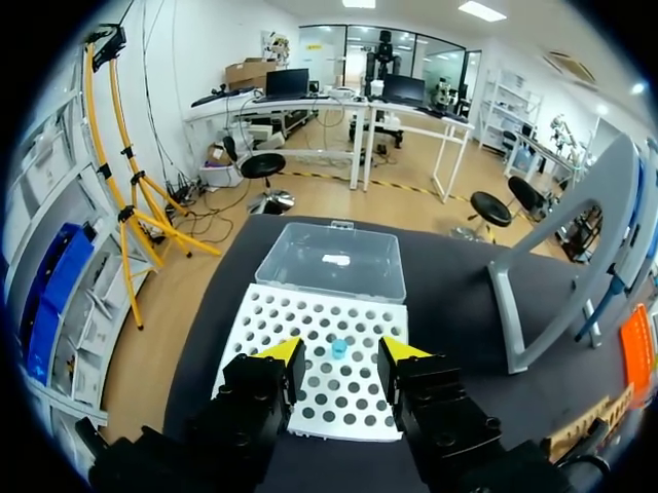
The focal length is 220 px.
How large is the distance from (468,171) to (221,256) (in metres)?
2.829

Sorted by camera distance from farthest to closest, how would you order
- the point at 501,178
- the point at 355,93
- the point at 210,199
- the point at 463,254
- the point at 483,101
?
the point at 483,101 > the point at 501,178 > the point at 210,199 > the point at 355,93 > the point at 463,254

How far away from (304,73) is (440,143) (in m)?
2.543

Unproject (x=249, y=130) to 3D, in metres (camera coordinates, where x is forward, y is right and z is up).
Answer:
(2.060, -1.045, 1.461)

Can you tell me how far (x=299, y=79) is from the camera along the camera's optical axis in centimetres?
123.6

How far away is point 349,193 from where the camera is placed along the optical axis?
1.735 m

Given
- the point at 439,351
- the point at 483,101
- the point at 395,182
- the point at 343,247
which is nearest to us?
the point at 439,351

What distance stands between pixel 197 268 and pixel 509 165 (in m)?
3.900

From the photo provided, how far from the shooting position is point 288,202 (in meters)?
1.581

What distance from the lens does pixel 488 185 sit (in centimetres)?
210.3

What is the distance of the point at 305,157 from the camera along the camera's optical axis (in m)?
2.183

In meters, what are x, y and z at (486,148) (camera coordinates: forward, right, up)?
(3.207, 2.909, 2.160)

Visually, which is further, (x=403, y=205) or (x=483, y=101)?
(x=483, y=101)

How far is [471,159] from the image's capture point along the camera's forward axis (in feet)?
8.467

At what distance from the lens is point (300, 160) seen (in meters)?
2.128

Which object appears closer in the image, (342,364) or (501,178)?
(342,364)

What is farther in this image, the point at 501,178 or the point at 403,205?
the point at 501,178

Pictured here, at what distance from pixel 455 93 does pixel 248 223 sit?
1743mm

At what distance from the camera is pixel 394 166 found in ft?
6.930

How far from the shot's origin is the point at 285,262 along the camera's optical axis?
0.245m

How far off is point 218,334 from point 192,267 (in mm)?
1281

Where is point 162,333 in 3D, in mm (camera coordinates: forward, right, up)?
(879, -1001, -431)

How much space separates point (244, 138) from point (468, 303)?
249.6 cm
